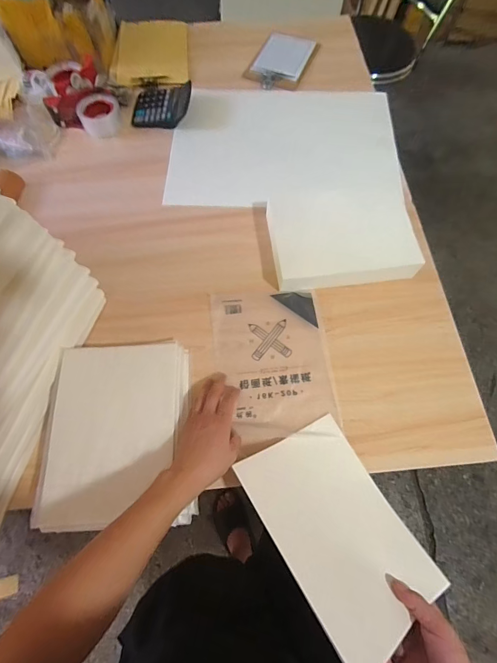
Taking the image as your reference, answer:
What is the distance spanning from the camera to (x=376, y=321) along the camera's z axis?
61.4 cm

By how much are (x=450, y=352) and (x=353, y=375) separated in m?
0.179

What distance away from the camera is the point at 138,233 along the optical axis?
719 mm

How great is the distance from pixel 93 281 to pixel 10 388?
0.676ft

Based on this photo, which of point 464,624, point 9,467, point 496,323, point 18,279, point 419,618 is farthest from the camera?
point 496,323

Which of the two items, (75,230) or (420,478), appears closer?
(75,230)

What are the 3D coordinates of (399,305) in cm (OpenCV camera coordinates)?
(28.6, -5.0, 62.7)

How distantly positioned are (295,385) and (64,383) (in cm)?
37.9

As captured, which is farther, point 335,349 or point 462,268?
point 462,268

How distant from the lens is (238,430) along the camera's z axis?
526mm

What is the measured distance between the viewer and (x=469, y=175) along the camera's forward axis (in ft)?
5.640

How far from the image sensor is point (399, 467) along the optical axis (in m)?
0.524

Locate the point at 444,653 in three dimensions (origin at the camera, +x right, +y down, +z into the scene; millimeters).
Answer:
(219, 360, 370)

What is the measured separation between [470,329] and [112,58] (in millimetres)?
1627

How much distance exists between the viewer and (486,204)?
5.494 feet

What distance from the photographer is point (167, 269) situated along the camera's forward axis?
70.5 cm

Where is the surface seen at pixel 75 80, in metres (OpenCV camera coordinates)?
(-0.396, -0.573, 0.756)

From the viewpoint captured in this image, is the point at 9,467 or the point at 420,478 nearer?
the point at 9,467

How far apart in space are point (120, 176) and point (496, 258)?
173.3 cm

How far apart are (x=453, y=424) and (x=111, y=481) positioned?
0.543 meters

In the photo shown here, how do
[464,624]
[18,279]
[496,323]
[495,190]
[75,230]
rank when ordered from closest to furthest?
1. [18,279]
2. [75,230]
3. [464,624]
4. [496,323]
5. [495,190]

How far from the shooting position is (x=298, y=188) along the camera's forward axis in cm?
84.4

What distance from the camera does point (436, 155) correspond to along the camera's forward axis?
1.785 metres
